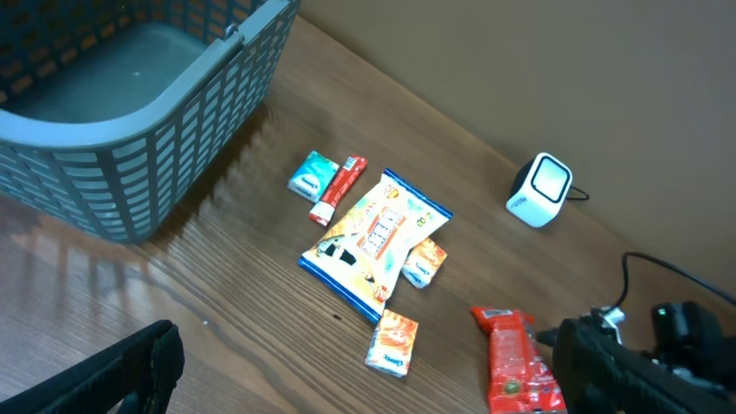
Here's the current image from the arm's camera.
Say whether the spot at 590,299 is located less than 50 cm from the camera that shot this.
No.
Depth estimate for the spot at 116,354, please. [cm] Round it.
7 cm.
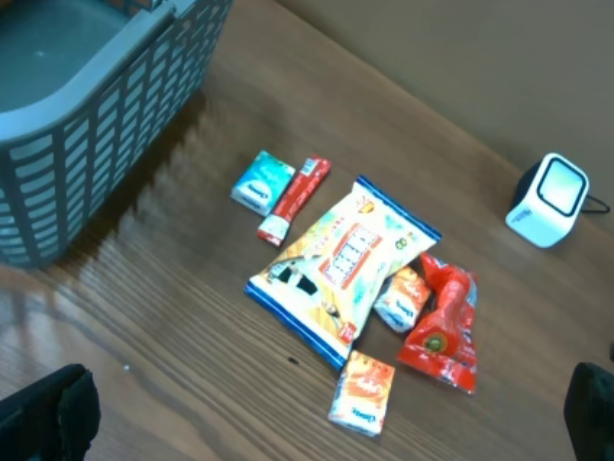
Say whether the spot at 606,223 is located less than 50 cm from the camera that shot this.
No.
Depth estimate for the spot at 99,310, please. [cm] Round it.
48 cm.
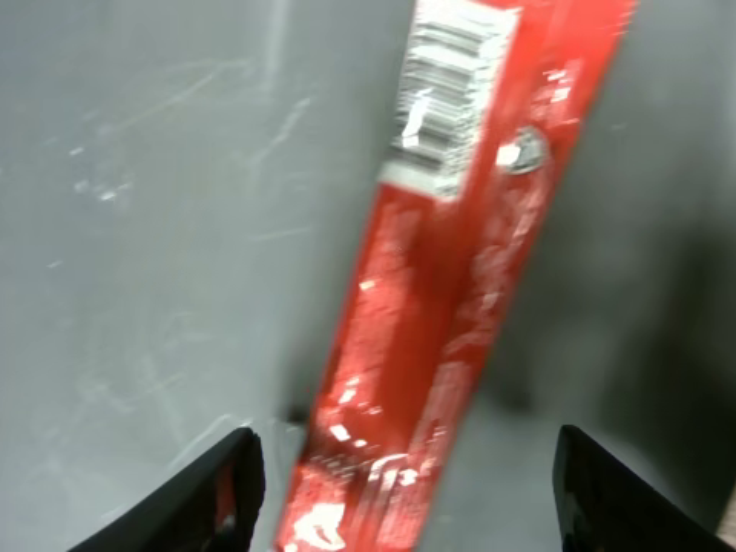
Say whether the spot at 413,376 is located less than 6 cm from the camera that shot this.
No.
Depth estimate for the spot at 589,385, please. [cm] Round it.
10 cm.
